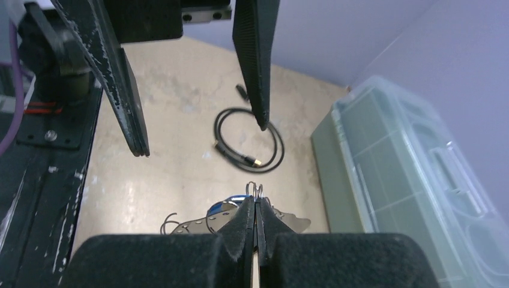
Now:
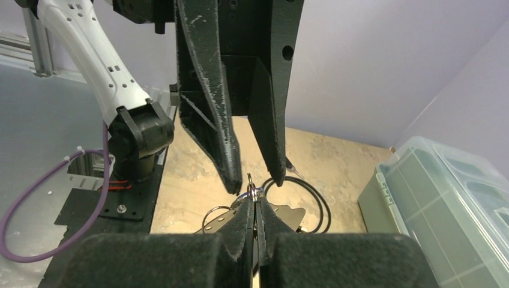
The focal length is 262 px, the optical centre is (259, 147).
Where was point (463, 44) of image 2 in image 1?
out of view
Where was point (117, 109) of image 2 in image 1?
[26, 5]
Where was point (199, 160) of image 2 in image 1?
[146, 85]
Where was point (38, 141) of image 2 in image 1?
out of view
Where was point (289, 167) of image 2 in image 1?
[246, 98]
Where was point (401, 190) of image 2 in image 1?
[354, 128]
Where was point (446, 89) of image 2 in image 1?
[408, 30]
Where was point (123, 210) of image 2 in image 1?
[53, 137]
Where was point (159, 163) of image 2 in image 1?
[97, 85]
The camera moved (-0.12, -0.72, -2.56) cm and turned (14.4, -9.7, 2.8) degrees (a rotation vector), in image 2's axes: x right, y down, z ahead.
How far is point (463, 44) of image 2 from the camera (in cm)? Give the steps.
In image 1: out of view, so can't triangulate
Estimated depth ~ 69.0 cm
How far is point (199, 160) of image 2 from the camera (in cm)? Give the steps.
In image 1: (146, 85)
Lens distortion: small
With the camera's turn undone = (146, 85) rotated by (-14.4, 9.7, -2.8) degrees = (197, 158)
Disparity in x = 197 - 199 = -2 px, too small to triangulate
Estimated depth ~ 56.6 cm
